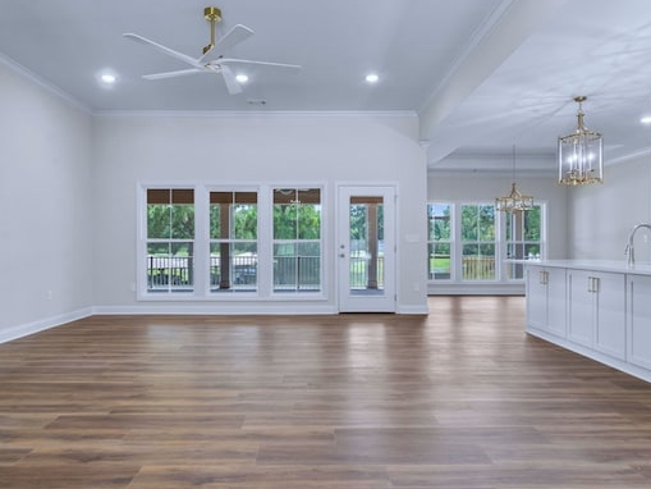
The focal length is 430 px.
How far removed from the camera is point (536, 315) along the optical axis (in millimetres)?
5233

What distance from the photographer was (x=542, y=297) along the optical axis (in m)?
5.11

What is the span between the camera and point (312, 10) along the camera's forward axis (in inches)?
148

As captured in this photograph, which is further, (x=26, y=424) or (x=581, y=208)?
(x=581, y=208)

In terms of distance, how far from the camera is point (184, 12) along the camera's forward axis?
3757 millimetres

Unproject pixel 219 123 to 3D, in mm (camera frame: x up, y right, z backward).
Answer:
(1881, -1653, -6673)

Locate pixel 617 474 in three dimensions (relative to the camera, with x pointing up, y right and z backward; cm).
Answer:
(-109, 139, -212)

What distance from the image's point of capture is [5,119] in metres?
4.76

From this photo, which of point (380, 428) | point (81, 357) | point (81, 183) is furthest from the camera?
point (81, 183)

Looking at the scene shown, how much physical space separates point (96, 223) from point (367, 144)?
4.37 metres

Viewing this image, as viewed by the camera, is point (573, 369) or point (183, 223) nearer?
point (573, 369)

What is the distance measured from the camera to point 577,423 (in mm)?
2702

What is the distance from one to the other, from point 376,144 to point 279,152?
152 centimetres

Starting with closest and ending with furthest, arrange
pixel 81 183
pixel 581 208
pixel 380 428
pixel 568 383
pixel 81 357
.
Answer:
1. pixel 380 428
2. pixel 568 383
3. pixel 81 357
4. pixel 81 183
5. pixel 581 208

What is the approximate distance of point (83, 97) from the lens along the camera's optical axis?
6009 millimetres

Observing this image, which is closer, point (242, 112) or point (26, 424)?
point (26, 424)

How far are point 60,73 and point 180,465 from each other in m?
5.02

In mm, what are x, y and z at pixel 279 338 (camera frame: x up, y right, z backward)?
(-1077, -530, -4987)

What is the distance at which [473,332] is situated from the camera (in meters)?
5.51

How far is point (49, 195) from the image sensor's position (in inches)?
218

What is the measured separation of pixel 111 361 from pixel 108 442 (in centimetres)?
182

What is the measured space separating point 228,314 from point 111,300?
1.80 meters

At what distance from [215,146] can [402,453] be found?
553 centimetres
